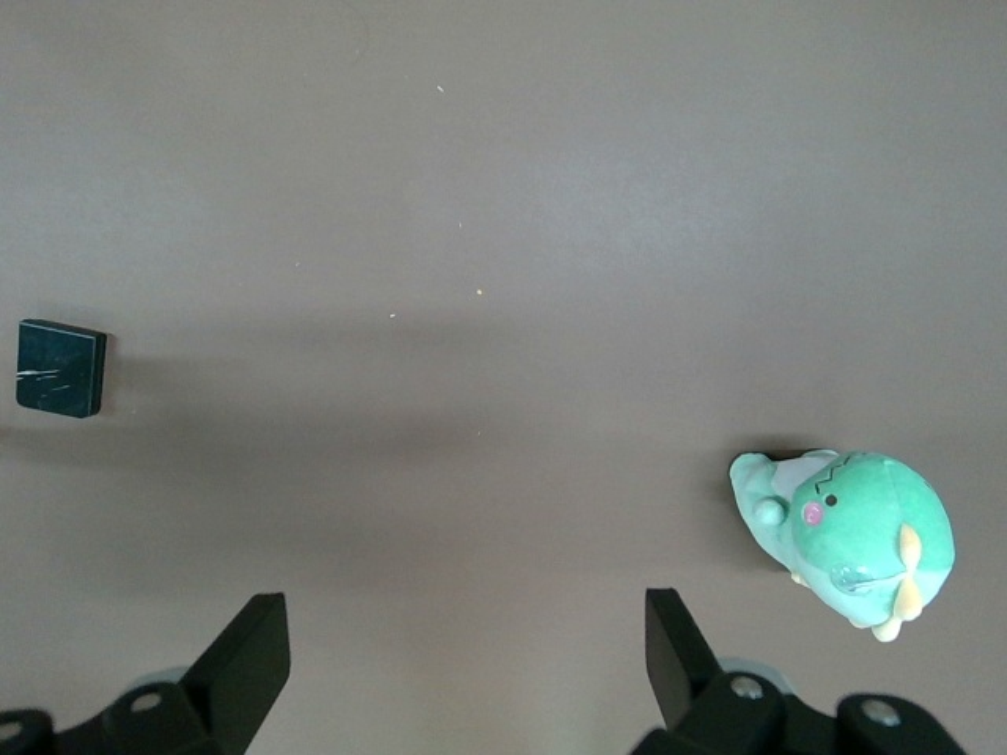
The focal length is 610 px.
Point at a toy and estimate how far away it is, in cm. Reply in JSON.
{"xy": [850, 537], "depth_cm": 41.7}
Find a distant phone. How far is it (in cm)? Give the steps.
Position in the image: (62, 368)
Edges: (55, 414), (64, 324)
Size in pixels = √((64 - 55)² + (414 - 324)²) = 90 px
Actual size ≈ 8.6 cm
Depth = focal length · actual size / size in pixels = 610 · 8.6 / 90 = 58.3 cm
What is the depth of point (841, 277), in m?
0.544
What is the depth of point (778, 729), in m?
0.095
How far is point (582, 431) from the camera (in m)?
0.579
